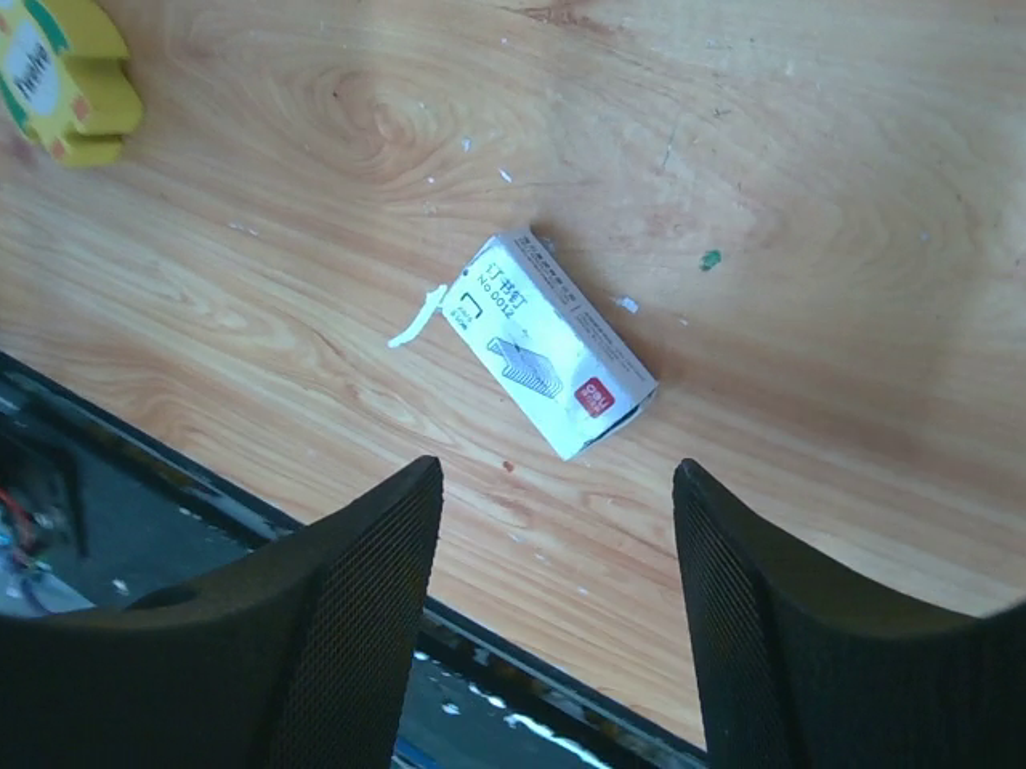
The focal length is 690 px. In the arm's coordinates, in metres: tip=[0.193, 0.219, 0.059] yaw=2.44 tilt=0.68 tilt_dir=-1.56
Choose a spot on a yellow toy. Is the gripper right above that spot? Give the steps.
Yellow toy: pixel (48, 40)
Spot straight below the gripper: (613, 423)
Gap right in the image ~ -0.200 m
Gap up in the image ~ 0.096 m
Image right, in the arm's axes = (cos(yaw), sin(yaw)) = (cos(2.44), sin(2.44)) = (-0.764, 0.645)
Image up, in the arm's axes = (-sin(yaw), cos(yaw)) = (-0.645, -0.764)
Move = gap right * image right + gap up * image up = -0.200 * (-0.764, 0.645) + 0.096 * (-0.645, -0.764) = (0.091, -0.202) m
Goal = tip + move = (0.193, 0.219) + (0.091, -0.202) = (0.284, 0.017) m
Distance to move = sqrt(0.091**2 + (-0.202)**2) = 0.222 m
Lined up (within 0.02 m)? 0.222 >= 0.02, so no
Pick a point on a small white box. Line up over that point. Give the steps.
Small white box: pixel (526, 321)
Spot straight below the gripper: (613, 423)
Gap right in the image ~ -0.024 m
Gap up in the image ~ 0.023 m
Image right, in the arm's axes = (cos(yaw), sin(yaw)) = (cos(2.44), sin(2.44)) = (-0.764, 0.645)
Image up, in the arm's axes = (-sin(yaw), cos(yaw)) = (-0.645, -0.764)
Move = gap right * image right + gap up * image up = -0.024 * (-0.764, 0.645) + 0.023 * (-0.645, -0.764) = (0.004, -0.033) m
Goal = tip + move = (0.193, 0.219) + (0.004, -0.033) = (0.197, 0.186) m
Distance to move = sqrt(0.004**2 + (-0.033)**2) = 0.033 m
Lined up before the move (within 0.02 m)? 0.033 >= 0.02, so no
